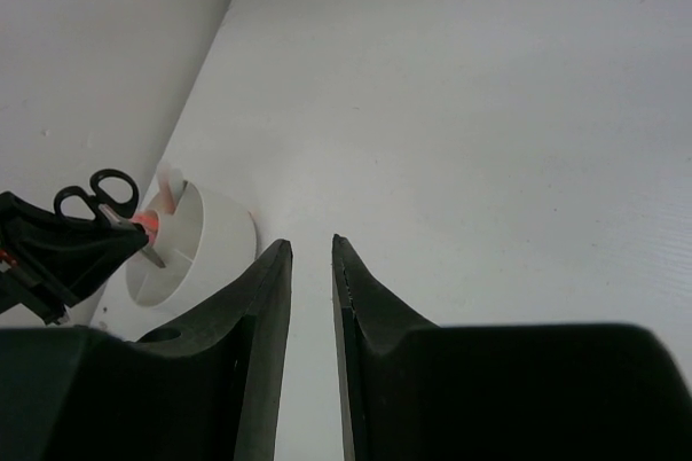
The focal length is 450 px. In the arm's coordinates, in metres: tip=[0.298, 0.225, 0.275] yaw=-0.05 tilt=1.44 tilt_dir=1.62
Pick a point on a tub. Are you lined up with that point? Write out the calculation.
Tub: pixel (211, 243)
Spot straight below the gripper: (539, 355)
Error right in the image ≈ -0.271 m
Error up in the image ≈ 0.131 m
Image right, in the arm's axes = (cos(yaw), sin(yaw)) = (cos(-0.05), sin(-0.05)) = (0.999, -0.050)
Image up, in the arm's axes = (-sin(yaw), cos(yaw)) = (0.050, 0.999)
Move = error right * image right + error up * image up = -0.271 * (0.999, -0.050) + 0.131 * (0.050, 0.999) = (-0.264, 0.144) m
New position = tip + move = (0.298, 0.225) + (-0.264, 0.144) = (0.034, 0.369) m
Length of the move = sqrt((-0.264)^2 + 0.144^2) = 0.301 m
Lined up (within 0.02 m)? 0.301 >= 0.02, so no
